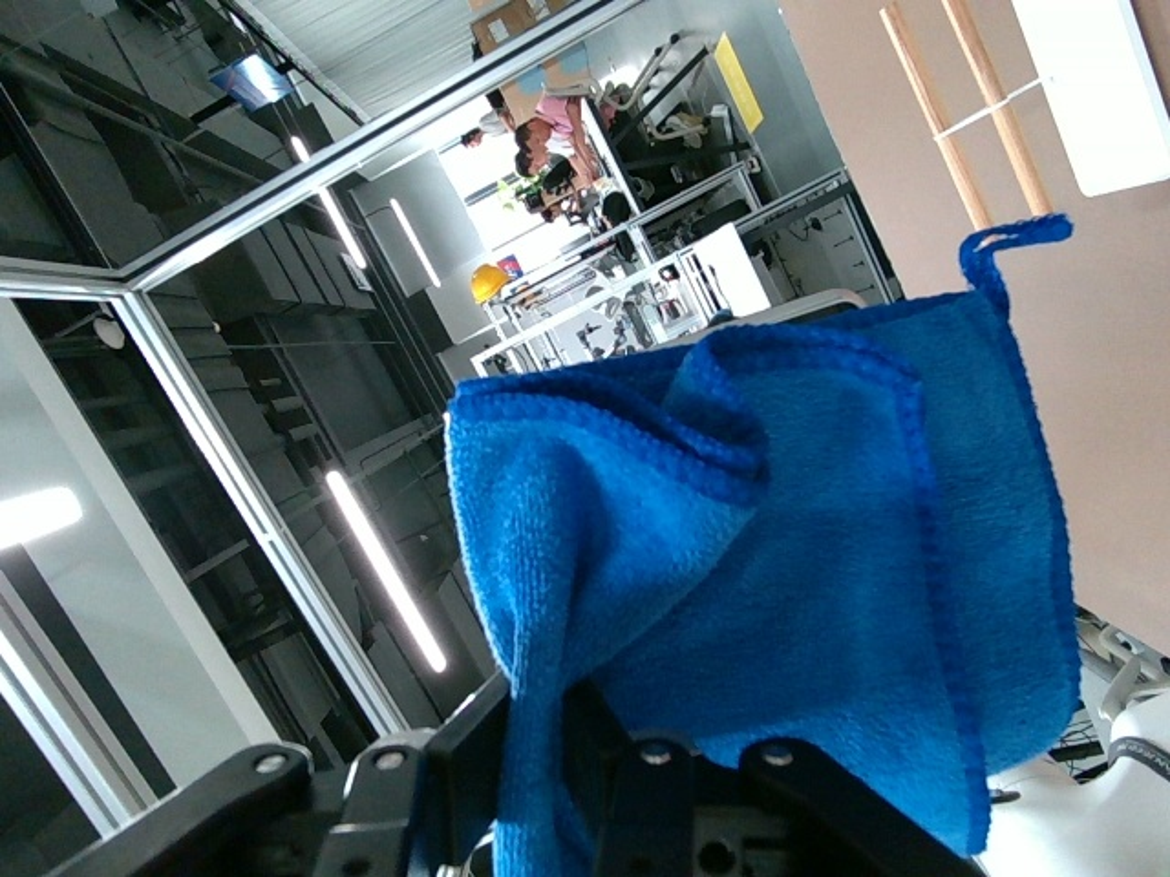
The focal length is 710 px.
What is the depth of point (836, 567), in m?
0.148
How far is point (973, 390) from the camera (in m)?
0.153
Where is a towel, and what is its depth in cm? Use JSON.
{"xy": [770, 530], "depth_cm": 14.7}
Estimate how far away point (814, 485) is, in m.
0.148
